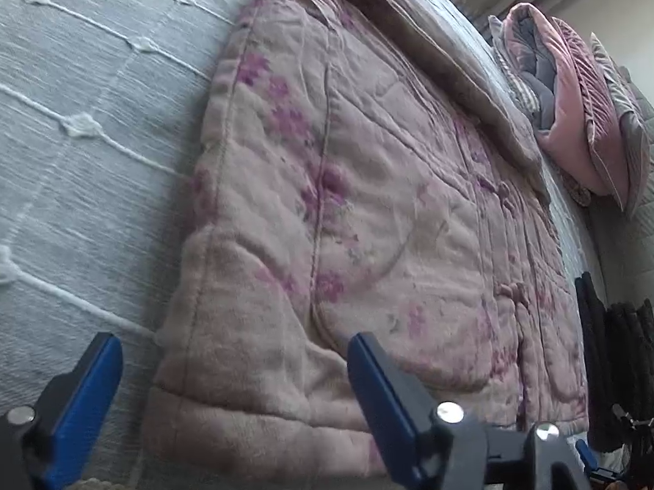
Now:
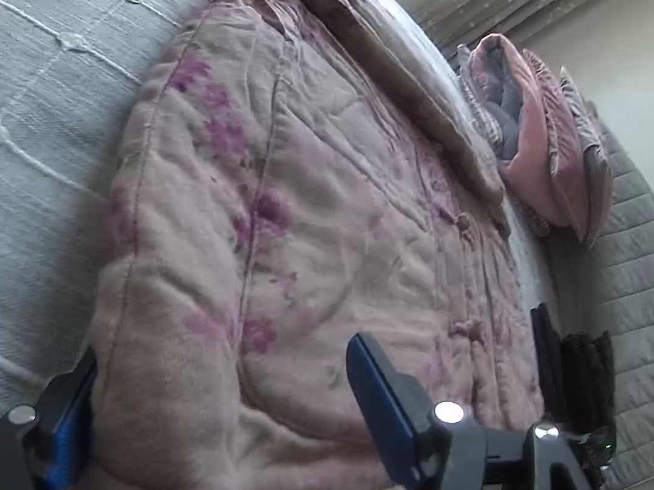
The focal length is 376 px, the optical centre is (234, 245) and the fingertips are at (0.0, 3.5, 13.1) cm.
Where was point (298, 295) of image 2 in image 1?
[360, 253]
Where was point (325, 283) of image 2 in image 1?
[382, 243]
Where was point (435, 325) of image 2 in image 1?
[480, 285]
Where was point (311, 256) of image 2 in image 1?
[369, 221]
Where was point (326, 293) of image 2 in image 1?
[383, 252]
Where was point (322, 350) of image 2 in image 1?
[382, 300]
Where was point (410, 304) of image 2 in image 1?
[457, 264]
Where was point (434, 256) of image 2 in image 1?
[477, 222]
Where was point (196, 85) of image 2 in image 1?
[261, 78]
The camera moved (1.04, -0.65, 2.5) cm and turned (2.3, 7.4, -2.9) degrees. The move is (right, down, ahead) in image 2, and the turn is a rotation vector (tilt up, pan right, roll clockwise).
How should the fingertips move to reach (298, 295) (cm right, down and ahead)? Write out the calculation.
Same point in image 1: (360, 253)
Lens distortion: small
With the camera's turn undone = (360, 253) rotated by (-2.3, -7.4, 2.9) degrees = (307, 273)
Shift in y = 273 - 295 = -22 px
Pixels from centre = 273 - 245 = 28 px
Depth = (focal length × move down - pixels from centre × move ahead) / shift = (376 × (-0.65) - 28 × 2.5) / (-22) = (-244.4 - 70) / (-22) = -314.4 / (-22) = 14.3 cm
Right of the camera = (x - centre x) × depth / focal length = (298 - 234) × 14.3 / 376 = 2.4 cm
Down from the camera = (y - centre y) × depth / focal length = (295 - 245) × 14.3 / 376 = 1.9 cm
Offset = (right, down, depth) - fingertips = (2.4, 1.9, 14.3) - (0.0, 3.5, 13.1) = (2.4, -1.6, 1.2) cm
If I closed now, would that point be between the fingertips? no
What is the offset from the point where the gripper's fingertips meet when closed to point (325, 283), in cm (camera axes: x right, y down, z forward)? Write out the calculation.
Same point in image 1: (382, 243)
Lens distortion: small
With the camera's turn undone = (382, 243) rotated by (-2.3, -7.4, 2.9) degrees = (328, 264)
Shift in y = 264 - 283 = -19 px
Pixels from centre = 264 - 245 = 19 px
Depth = (focal length × move down - pixels from centre × move ahead) / shift = (376 × (-0.65) - 19 × 2.5) / (-19) = (-244.4 - 47.5) / (-19) = -291.9 / (-19) = 15.4 cm
Right of the camera = (x - centre x) × depth / focal length = (325 - 234) × 15.4 / 376 = 3.7 cm
Down from the camera = (y - centre y) × depth / focal length = (283 - 245) × 15.4 / 376 = 1.6 cm
Offset = (right, down, depth) - fingertips = (3.7, 1.6, 15.4) - (0.0, 3.5, 13.1) = (3.7, -1.9, 2.3) cm
If I closed now, would that point be between the fingertips? no
